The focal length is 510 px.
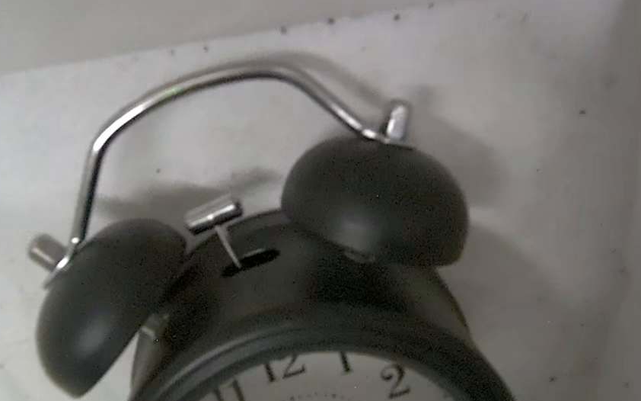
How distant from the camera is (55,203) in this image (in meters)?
0.10

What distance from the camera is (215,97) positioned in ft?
0.33

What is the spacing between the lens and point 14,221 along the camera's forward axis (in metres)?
0.10

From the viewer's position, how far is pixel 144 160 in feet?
0.33

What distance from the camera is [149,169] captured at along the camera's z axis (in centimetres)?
10.1

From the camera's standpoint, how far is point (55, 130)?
102 mm
